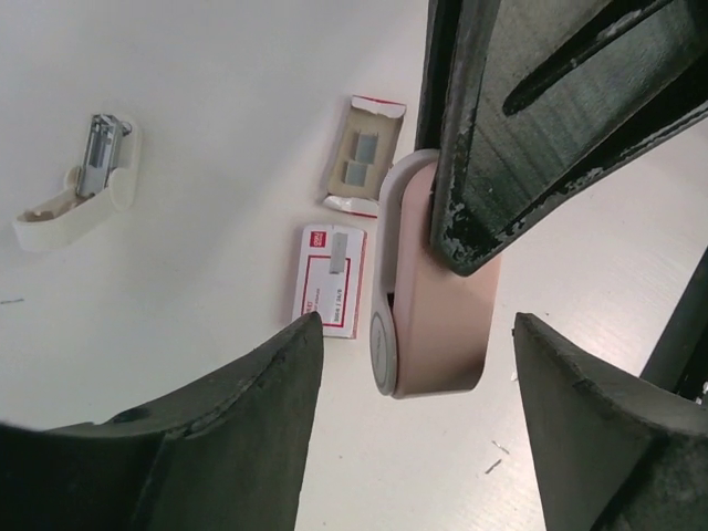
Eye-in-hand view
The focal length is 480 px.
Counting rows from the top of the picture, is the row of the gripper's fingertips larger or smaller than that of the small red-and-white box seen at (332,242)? The row number is larger for the gripper's fingertips.
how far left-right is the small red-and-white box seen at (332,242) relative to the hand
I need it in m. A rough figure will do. Something like 0.05 metres to the left.
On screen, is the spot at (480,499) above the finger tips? No.
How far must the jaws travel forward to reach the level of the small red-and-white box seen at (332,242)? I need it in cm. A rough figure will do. 12 centimetres or so.
